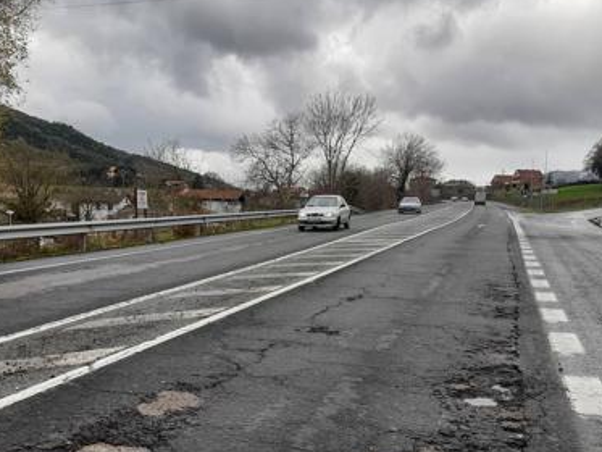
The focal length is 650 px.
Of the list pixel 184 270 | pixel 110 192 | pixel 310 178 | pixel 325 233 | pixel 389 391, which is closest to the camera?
pixel 389 391

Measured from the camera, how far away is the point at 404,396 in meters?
4.76

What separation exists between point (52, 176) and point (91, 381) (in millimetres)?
31581

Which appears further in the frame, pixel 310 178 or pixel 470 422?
pixel 310 178

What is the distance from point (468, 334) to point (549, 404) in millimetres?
2330

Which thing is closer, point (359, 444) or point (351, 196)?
point (359, 444)

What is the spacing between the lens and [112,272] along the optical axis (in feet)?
40.8

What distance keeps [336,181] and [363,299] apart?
6496 centimetres

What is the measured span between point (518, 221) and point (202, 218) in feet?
72.2

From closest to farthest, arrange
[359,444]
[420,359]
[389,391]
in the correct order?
[359,444] < [389,391] < [420,359]

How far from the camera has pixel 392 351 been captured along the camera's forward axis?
6161 mm

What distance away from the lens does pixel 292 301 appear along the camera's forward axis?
9.00 meters

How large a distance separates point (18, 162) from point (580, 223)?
32.5 meters

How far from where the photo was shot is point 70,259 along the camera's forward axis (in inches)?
612

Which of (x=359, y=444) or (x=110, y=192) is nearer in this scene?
(x=359, y=444)

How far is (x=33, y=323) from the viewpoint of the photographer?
7195mm

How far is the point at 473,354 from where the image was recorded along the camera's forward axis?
20.0ft

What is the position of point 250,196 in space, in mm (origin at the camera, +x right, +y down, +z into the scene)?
(-4456, -2635, 57907)

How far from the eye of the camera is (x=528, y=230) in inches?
1178

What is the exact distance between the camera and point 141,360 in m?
5.56

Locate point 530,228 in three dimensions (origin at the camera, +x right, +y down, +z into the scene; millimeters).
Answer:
(11018, 127, 31650)

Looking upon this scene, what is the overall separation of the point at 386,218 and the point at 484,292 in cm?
3485

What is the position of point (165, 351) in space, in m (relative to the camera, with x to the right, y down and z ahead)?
(-1.24, 1.14, 5.92)
